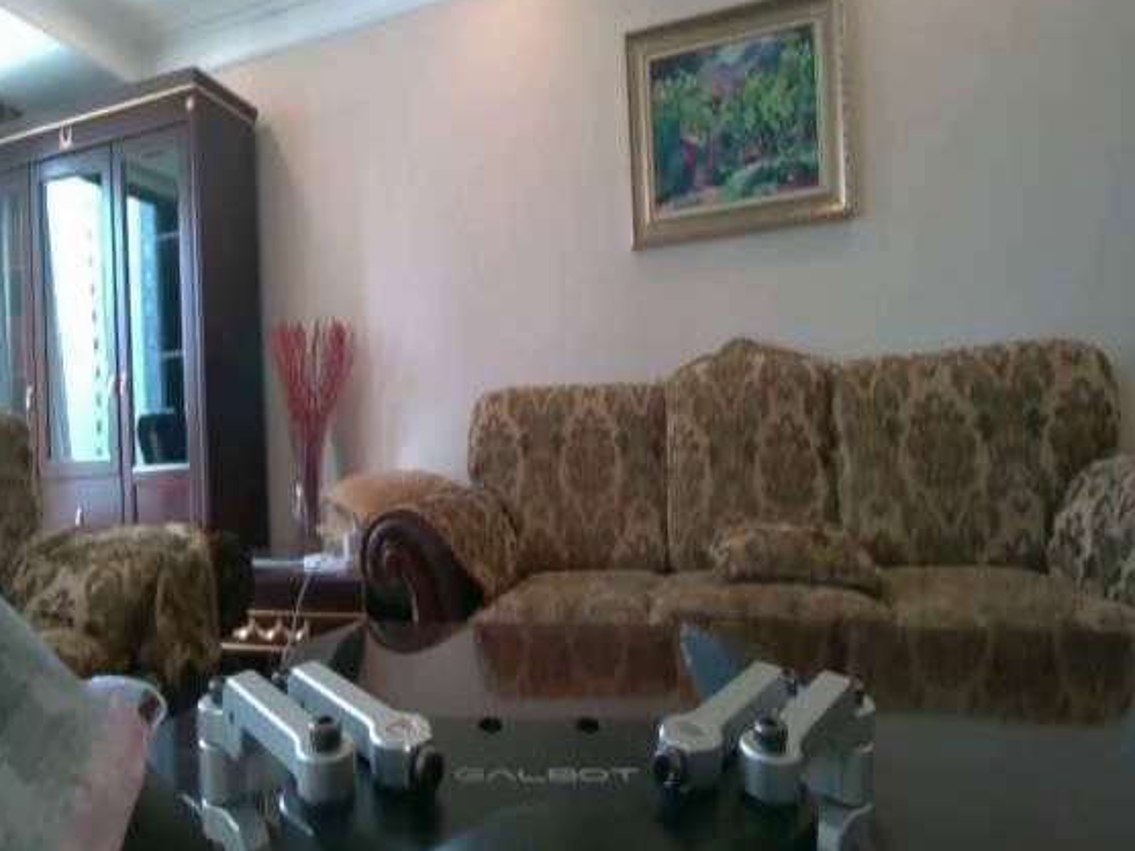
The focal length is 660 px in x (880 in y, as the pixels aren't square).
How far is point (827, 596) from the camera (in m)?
1.646
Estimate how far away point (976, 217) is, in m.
2.298
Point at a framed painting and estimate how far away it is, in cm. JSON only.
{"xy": [739, 139], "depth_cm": 254.4}
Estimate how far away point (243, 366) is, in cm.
310.2
